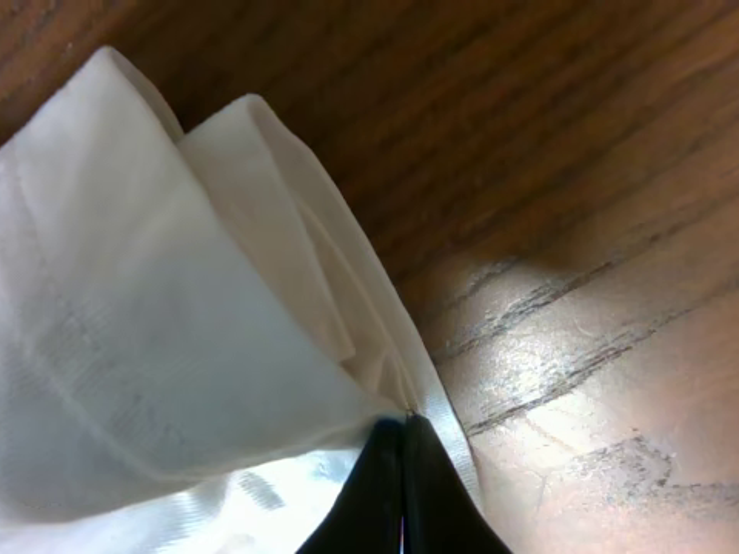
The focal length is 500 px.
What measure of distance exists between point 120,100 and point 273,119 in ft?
0.067

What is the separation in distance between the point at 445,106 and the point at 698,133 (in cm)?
3.7

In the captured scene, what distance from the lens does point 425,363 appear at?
8.9cm

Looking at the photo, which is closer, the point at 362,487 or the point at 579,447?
the point at 362,487

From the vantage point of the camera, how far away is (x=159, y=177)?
0.226 feet

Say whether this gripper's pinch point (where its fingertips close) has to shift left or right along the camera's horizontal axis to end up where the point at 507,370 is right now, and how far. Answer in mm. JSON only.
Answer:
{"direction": "right", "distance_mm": 19}

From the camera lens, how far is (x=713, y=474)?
0.306 feet

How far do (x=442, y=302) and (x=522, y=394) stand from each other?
0.080 feet

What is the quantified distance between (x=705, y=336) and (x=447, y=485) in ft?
0.172

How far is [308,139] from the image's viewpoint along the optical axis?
77mm

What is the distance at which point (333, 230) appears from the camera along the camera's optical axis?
0.080 meters

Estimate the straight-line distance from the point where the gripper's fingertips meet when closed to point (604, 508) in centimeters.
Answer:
4.5

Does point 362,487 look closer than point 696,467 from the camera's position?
Yes

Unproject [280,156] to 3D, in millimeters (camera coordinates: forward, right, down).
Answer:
(76, -13, -18)

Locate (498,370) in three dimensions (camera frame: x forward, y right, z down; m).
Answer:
(0.090, 0.023, 0.017)

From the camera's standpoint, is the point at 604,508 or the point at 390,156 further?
the point at 604,508

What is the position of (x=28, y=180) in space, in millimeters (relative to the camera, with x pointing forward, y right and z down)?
(72, -47, -13)

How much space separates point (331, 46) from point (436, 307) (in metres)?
0.044

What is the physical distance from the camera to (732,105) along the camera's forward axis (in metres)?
0.067

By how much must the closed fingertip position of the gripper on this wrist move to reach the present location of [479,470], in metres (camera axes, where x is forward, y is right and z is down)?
(0.005, 0.017, 0.005)

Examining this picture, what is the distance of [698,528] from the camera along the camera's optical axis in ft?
0.325

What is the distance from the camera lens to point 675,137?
70 mm

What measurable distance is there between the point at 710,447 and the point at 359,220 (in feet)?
0.259

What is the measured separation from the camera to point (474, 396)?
0.093m
